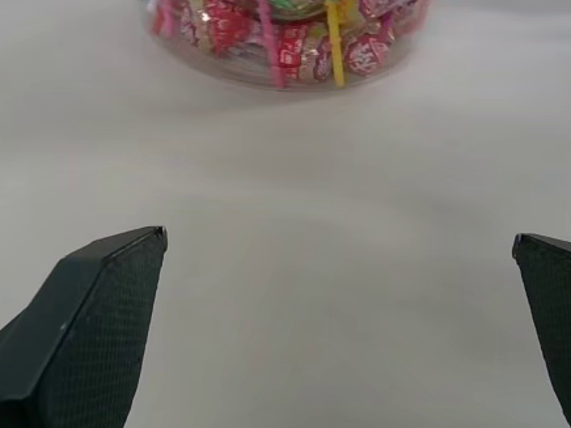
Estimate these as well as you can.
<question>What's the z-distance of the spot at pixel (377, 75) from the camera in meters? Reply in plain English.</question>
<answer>0.234 m.</answer>
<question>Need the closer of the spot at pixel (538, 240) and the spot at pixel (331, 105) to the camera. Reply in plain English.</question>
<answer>The spot at pixel (538, 240), by the look of it.</answer>
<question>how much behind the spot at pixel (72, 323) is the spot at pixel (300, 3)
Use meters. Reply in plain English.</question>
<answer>The spot at pixel (300, 3) sits 0.122 m further back.</answer>
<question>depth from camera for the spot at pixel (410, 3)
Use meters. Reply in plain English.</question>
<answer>The depth is 0.204 m.</answer>
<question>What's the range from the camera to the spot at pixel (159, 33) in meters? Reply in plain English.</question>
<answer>Looks like 0.226 m.</answer>
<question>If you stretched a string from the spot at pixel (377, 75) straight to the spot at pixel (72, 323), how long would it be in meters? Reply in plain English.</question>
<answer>It's about 0.199 m.</answer>
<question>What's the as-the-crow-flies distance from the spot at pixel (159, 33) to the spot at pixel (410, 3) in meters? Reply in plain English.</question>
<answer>roughly 0.107 m</answer>
